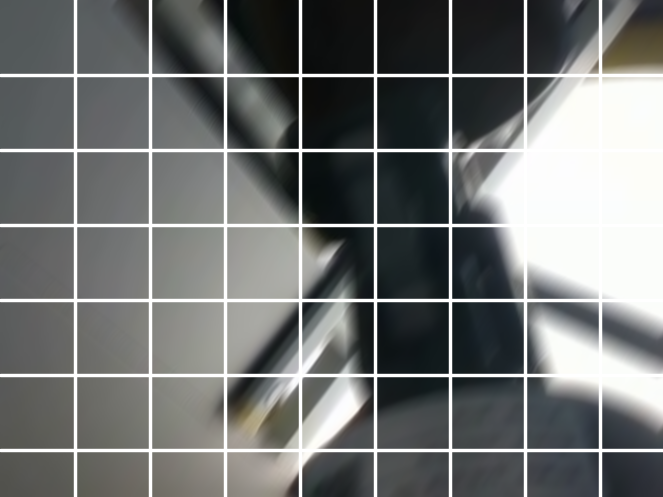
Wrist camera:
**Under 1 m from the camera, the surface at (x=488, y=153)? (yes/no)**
no

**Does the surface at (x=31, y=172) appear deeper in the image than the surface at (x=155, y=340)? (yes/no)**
no

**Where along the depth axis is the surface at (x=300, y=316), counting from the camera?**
1.73 m

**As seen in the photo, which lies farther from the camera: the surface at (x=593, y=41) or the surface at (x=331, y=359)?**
the surface at (x=593, y=41)

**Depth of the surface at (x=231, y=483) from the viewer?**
1.74 m

